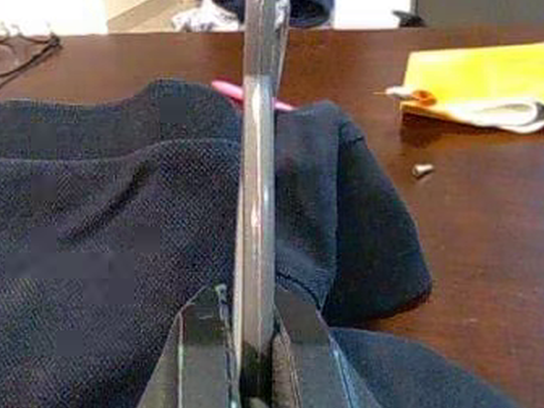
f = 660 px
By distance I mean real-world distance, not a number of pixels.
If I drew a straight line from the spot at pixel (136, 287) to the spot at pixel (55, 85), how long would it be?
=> Around 50.4 centimetres.
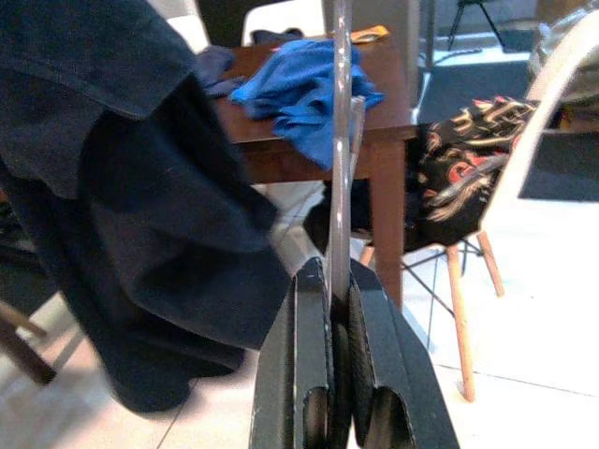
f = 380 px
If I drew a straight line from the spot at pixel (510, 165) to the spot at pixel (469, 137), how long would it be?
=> Around 12.5 centimetres.
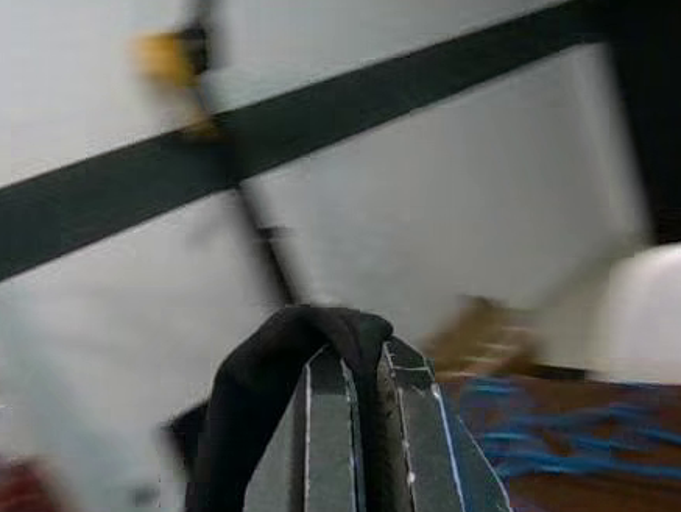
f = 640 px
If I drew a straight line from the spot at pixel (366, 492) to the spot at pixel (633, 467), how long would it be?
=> Around 65.3 centimetres.
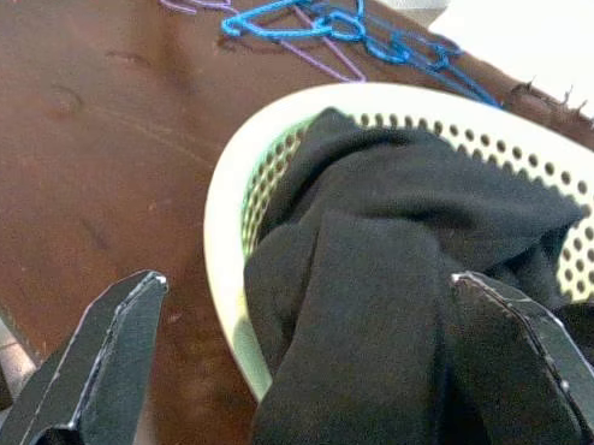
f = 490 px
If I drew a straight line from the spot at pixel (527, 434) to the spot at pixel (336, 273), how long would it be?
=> Around 6.9 centimetres.
